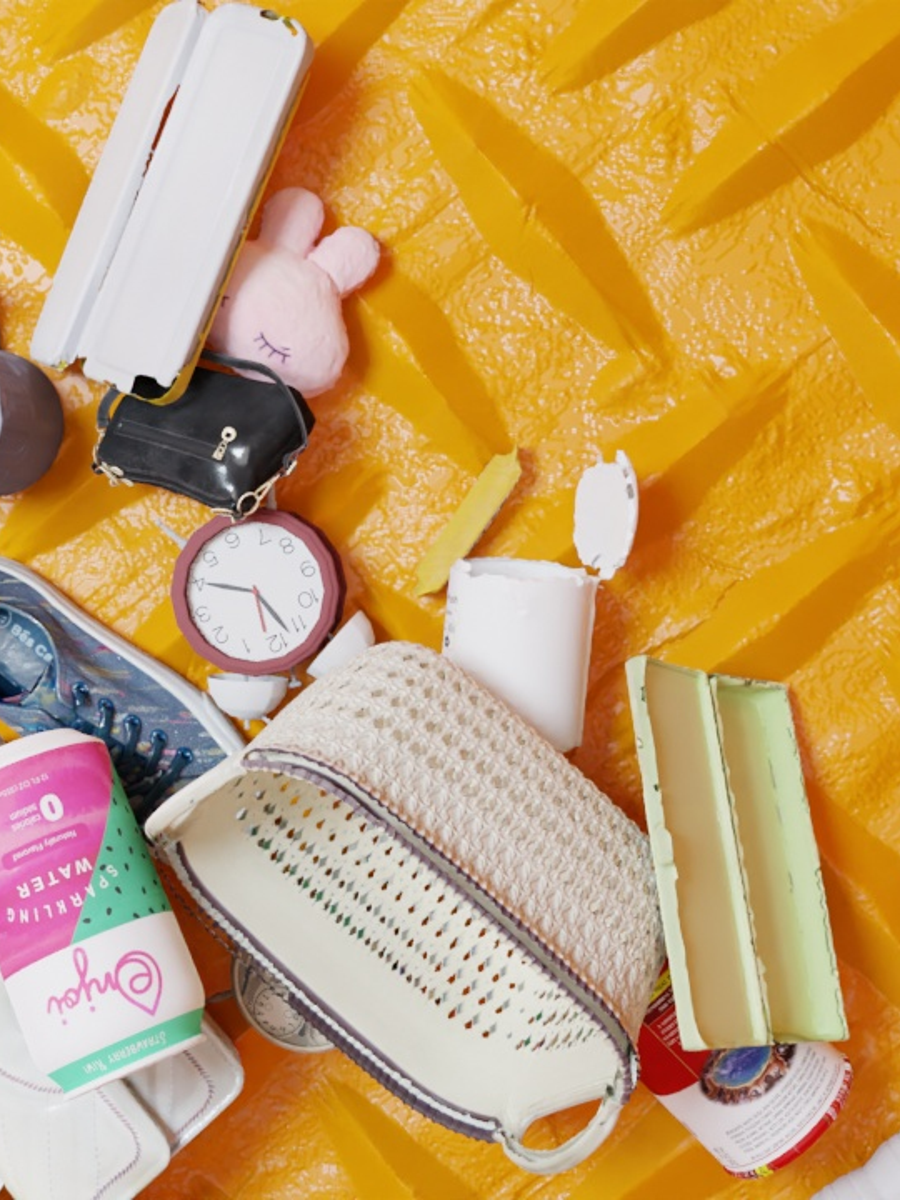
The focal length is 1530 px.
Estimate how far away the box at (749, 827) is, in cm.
75.3
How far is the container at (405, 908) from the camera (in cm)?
74.8
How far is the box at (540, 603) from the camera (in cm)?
80.1
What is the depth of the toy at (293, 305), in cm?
82.5
